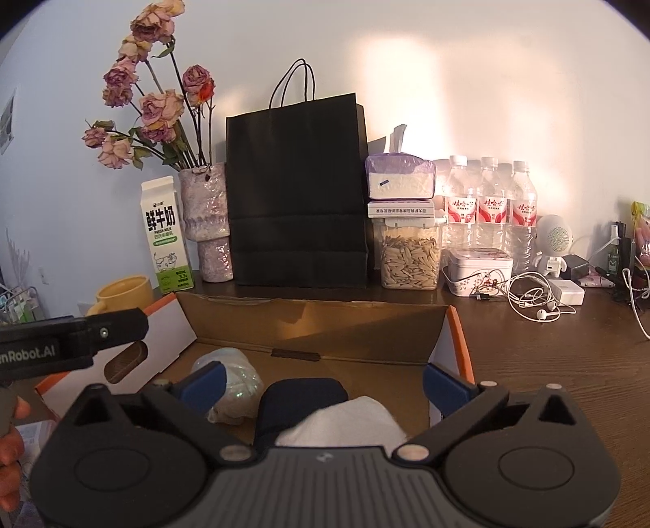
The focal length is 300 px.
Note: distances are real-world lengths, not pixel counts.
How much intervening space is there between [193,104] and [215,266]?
0.321m

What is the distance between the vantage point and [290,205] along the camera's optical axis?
0.494 m

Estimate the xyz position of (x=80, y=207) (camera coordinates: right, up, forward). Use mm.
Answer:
(-876, 305, 782)

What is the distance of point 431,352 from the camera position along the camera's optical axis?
288 mm

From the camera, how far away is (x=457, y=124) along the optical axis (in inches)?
17.97

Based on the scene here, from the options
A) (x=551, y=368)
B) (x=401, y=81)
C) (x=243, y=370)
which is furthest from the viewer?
(x=401, y=81)

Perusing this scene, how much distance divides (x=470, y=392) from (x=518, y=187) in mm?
516

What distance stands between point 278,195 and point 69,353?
445 millimetres

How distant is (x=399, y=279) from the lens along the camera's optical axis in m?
0.485

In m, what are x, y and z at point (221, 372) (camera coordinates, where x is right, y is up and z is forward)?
(-0.044, -0.034, 0.119)

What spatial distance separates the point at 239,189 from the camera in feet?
1.680

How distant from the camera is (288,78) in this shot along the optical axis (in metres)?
0.490

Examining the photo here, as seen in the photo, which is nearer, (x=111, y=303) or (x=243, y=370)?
(x=243, y=370)

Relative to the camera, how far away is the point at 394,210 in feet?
1.365

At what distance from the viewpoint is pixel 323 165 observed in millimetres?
452

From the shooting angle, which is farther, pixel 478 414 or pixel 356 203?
pixel 356 203

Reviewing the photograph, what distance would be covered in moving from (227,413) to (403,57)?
0.620 meters

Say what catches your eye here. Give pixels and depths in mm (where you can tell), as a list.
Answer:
- white cloth (345, 419)
- tin (480, 269): 427 mm
